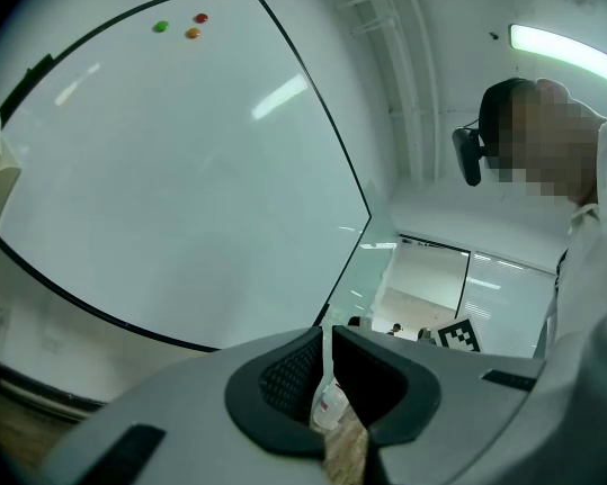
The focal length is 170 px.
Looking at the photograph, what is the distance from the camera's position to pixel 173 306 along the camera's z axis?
1.162ft

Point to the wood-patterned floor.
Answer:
(349, 463)

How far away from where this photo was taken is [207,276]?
0.41 meters

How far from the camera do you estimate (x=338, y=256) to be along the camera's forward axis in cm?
81.4

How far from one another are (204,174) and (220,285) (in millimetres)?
281

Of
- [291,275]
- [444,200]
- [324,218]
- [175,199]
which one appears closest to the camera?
[175,199]

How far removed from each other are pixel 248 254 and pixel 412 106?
6.573 ft

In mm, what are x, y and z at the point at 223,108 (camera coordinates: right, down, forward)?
(-200, -323, 337)

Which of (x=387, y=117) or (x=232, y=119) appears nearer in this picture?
(x=232, y=119)

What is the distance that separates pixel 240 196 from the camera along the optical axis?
0.43 m

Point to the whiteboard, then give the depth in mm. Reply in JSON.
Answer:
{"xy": [175, 164], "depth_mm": 307}

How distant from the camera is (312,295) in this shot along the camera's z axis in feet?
2.41

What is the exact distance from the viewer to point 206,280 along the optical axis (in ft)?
1.34

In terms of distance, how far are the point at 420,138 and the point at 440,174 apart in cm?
85.9

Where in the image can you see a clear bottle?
(327, 403)

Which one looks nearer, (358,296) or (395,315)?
(358,296)

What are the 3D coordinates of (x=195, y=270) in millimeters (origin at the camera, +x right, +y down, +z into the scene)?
(-266, 67, 383)

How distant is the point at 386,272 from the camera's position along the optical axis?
6.150 ft

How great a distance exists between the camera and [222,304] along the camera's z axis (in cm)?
44.6

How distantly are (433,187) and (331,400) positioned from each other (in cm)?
304.9
